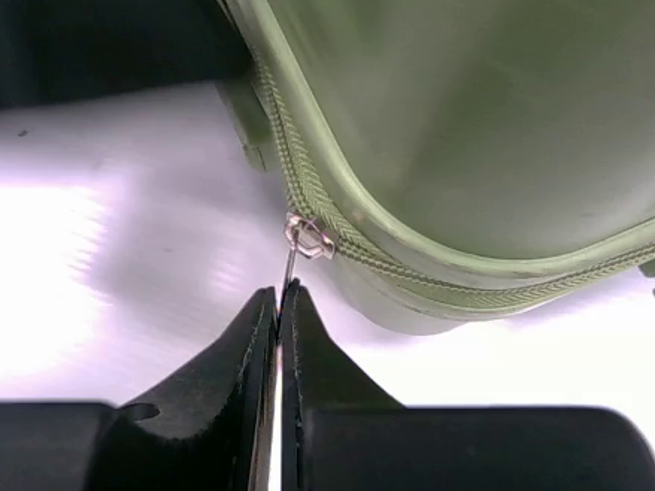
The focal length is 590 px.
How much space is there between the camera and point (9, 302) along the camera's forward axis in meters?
0.256

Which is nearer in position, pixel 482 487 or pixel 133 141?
pixel 482 487

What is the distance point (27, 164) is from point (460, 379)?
21.9cm

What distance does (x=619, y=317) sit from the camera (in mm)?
256

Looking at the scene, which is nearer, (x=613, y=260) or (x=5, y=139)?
(x=613, y=260)

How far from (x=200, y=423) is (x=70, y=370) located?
0.204m

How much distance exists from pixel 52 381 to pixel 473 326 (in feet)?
0.594

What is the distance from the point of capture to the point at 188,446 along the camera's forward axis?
0.041 metres

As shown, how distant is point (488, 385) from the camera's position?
0.249m

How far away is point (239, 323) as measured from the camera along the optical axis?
0.120m

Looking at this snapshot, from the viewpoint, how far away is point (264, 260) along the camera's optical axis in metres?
0.261

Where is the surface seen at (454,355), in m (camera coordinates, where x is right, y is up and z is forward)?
(0.053, -0.046, 0.252)

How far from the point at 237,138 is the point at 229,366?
19.4 cm

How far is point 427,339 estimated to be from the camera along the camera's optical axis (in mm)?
254

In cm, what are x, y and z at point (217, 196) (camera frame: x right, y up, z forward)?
(-5.1, 2.3, 26.8)

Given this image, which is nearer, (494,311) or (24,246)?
(494,311)

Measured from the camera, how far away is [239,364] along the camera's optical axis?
9.6 centimetres

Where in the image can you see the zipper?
(308, 236)
